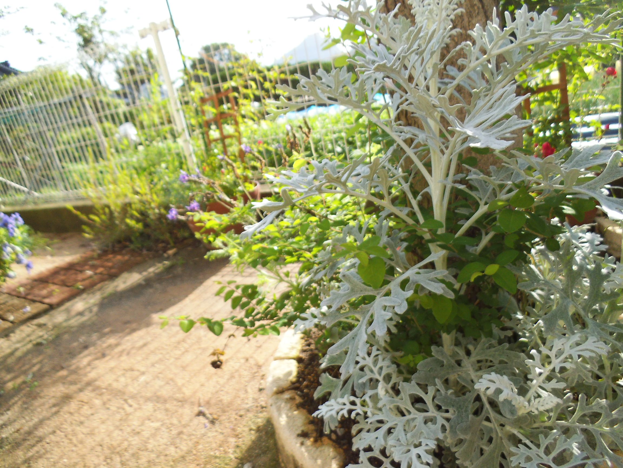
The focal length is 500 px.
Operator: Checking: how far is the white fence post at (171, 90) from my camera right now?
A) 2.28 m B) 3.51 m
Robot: B) 3.51 m
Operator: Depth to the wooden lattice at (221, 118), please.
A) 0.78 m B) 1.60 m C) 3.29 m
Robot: C) 3.29 m
